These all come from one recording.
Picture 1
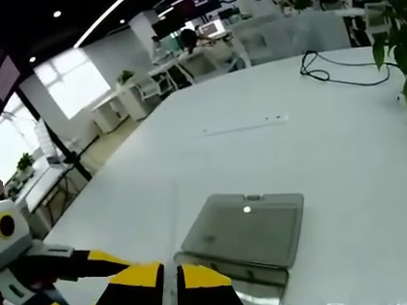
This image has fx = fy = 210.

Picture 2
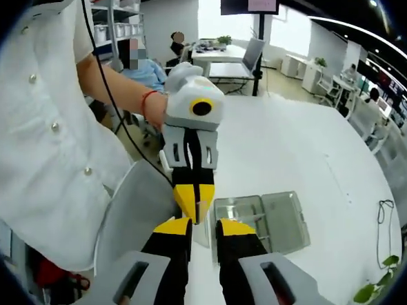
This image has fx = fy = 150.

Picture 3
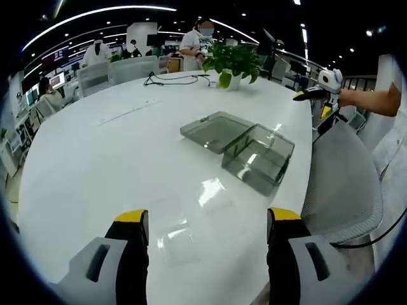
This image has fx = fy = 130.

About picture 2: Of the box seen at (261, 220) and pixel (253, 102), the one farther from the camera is pixel (253, 102).
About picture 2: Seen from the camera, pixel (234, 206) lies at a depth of 35 cm.
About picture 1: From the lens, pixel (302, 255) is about 23 cm away.
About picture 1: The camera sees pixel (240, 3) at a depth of 175 cm.
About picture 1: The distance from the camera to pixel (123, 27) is 543 cm.
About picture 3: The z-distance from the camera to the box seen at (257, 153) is 30 cm.
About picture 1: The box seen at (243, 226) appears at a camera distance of 28 cm.
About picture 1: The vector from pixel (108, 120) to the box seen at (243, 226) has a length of 486 cm.
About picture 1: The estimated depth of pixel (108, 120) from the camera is 447 cm.
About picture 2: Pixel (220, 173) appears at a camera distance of 42 cm.
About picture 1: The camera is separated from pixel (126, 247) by 37 cm.
